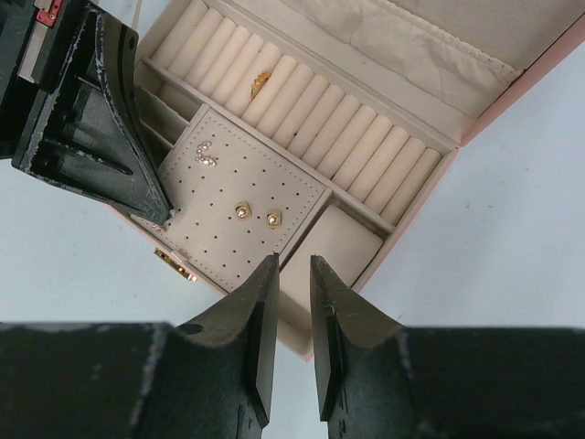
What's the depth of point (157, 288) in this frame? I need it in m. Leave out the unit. 0.328
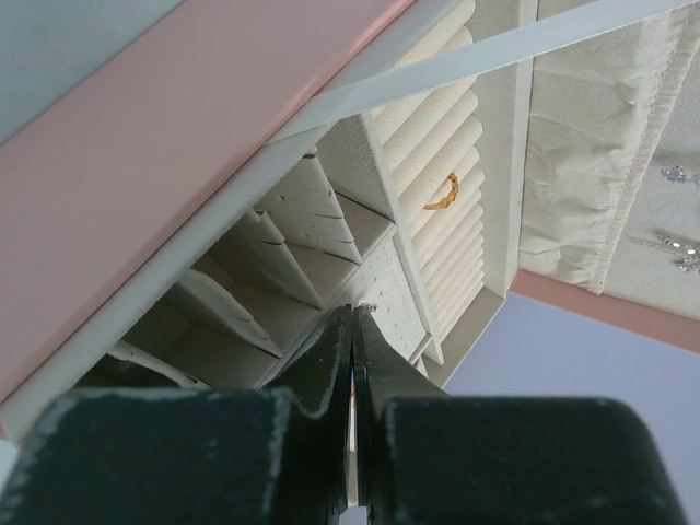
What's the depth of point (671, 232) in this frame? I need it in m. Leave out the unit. 0.204
